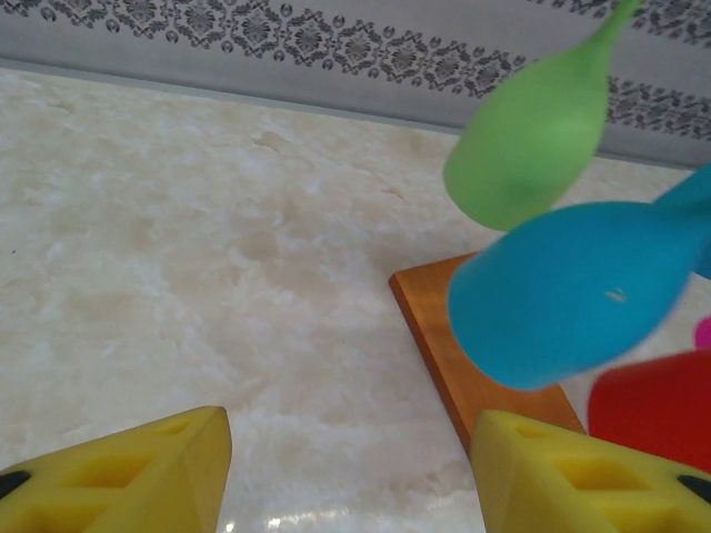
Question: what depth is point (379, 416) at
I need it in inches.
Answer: About 15.3 inches from the camera.

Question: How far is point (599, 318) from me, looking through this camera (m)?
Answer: 0.176 meters from the camera.

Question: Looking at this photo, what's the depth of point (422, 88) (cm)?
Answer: It's about 57.8 centimeters away.

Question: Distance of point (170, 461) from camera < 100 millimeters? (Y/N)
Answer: Y

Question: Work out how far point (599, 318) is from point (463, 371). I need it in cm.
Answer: Roughly 24.6 centimeters.

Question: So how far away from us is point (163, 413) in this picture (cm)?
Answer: 34.3 centimeters, roughly.

